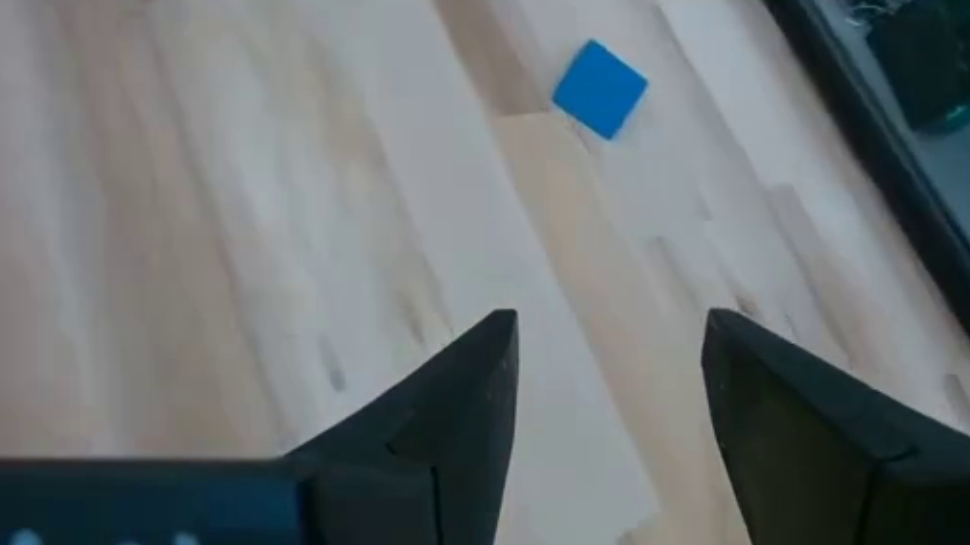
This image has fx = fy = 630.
Does a 23 millimetres opening suffice to grasp the small blue block @ (602, 87) across its width?
Answer:
no
how far away is the small blue block @ (602, 87) from the camera in this shot
Answer:
259 millimetres
